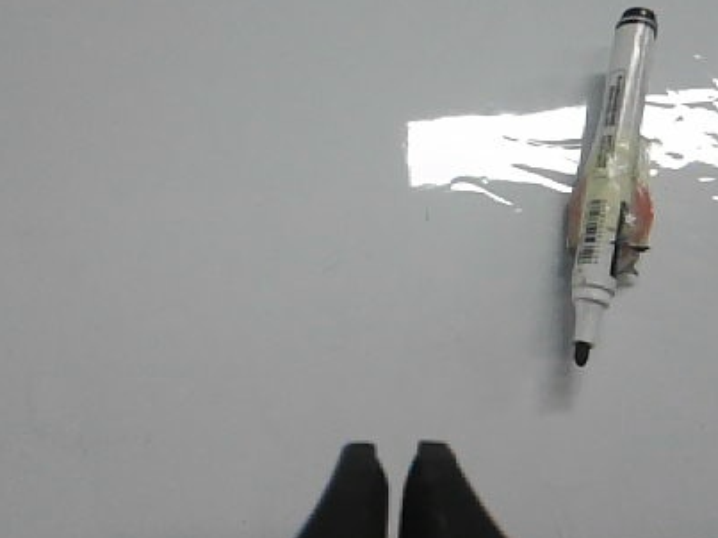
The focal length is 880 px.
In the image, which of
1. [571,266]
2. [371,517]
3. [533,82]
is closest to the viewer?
[371,517]

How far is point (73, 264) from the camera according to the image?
1.037ft

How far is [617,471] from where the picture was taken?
29.0 centimetres

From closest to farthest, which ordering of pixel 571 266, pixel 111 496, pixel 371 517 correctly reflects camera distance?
pixel 371 517, pixel 111 496, pixel 571 266

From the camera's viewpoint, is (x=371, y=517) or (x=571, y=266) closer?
(x=371, y=517)

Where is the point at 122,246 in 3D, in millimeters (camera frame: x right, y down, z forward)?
(-85, -8, 318)

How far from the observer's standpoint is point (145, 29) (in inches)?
13.80

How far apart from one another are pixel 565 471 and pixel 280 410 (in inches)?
3.83

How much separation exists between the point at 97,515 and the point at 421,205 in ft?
0.498

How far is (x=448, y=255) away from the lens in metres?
0.316

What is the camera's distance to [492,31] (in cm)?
34.9

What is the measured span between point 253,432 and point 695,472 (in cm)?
14.7

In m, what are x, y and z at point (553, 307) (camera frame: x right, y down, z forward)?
(0.069, 0.014, 0.309)

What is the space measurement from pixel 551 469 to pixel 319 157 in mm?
140

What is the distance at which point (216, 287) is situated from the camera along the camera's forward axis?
31.3 cm

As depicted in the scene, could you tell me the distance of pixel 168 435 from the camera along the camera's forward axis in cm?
29.5

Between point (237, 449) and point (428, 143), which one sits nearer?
point (237, 449)

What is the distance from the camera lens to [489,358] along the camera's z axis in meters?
0.303

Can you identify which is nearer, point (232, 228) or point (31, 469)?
point (31, 469)

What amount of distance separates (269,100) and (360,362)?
0.109 m

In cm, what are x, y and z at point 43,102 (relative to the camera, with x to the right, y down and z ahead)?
(-11.9, -6.3, 33.9)

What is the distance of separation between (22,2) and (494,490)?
0.260m

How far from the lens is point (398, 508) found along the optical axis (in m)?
0.271
